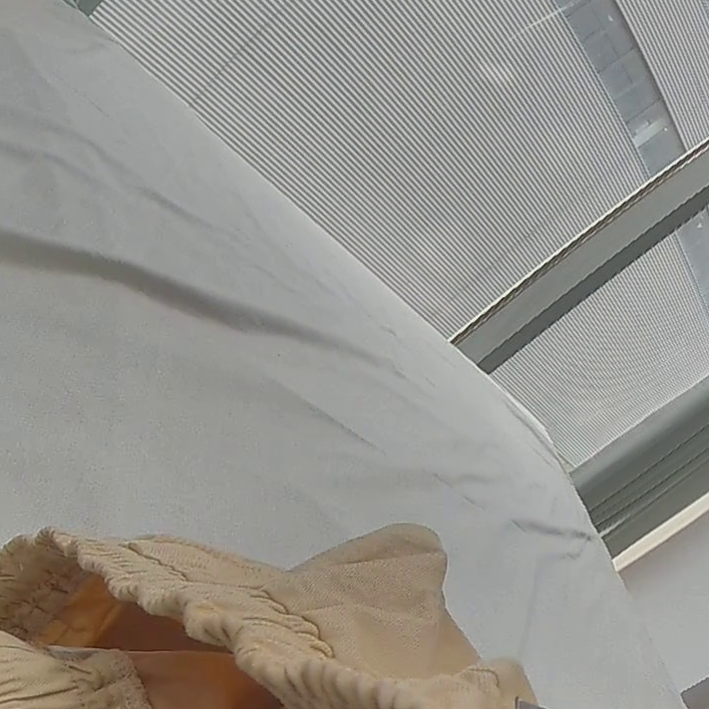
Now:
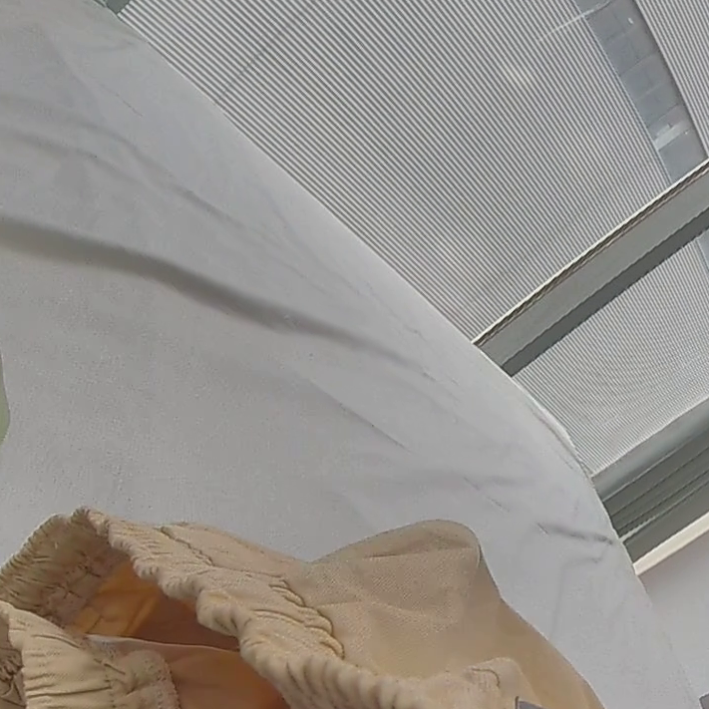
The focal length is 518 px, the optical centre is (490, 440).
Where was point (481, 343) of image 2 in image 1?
[457, 341]
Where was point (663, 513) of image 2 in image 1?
[642, 507]
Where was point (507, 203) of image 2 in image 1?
[483, 200]
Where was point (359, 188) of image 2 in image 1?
[334, 186]
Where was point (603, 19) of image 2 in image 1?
[579, 15]
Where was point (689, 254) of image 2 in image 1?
[668, 248]
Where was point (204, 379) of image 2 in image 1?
[170, 382]
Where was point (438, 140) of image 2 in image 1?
[413, 137]
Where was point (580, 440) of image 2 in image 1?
[558, 435]
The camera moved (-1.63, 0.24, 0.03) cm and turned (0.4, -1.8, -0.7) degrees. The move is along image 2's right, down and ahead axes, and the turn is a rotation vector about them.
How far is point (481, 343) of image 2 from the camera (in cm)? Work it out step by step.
Match in image 1: (457, 341)
Lens distortion: small
Corrected for the turn = (457, 341) rotated by (-0.4, 1.8, 0.7) degrees = (475, 345)
Disparity in x = 475 - 481 = -6 px, too small to triangulate
Estimated depth ~ 160.4 cm
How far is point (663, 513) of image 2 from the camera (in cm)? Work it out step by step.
Match in image 1: (642, 507)
Lens distortion: small
Corrected for the turn = (642, 507) rotated by (-0.4, 1.8, 0.7) degrees = (659, 513)
Disparity in x = 659 - 663 = -4 px, too small to triangulate
Estimated depth ~ 213.0 cm
